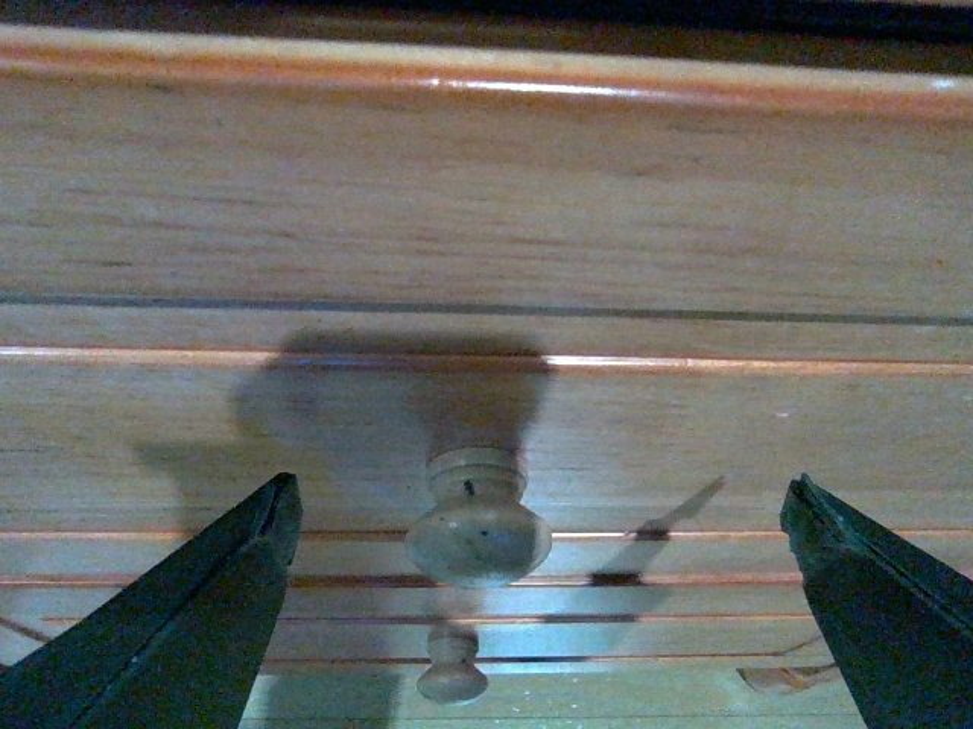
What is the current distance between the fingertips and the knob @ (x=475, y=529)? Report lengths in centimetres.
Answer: 1.4cm
